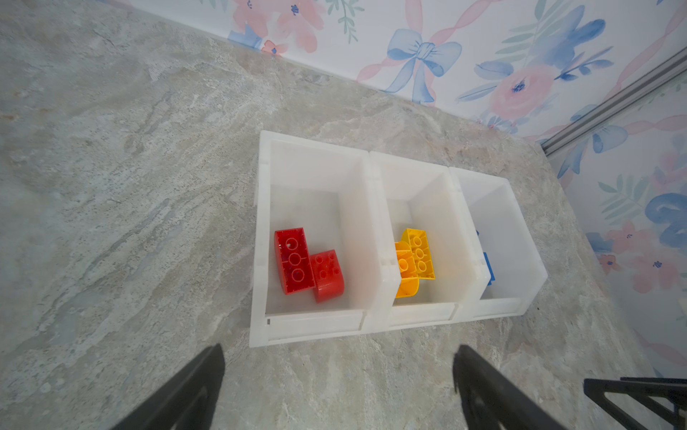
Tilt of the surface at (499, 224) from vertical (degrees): 2 degrees
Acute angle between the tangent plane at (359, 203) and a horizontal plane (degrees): 90 degrees
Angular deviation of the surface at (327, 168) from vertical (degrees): 1 degree
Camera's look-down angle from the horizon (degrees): 55 degrees
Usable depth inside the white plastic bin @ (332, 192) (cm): 7.8 centimeters
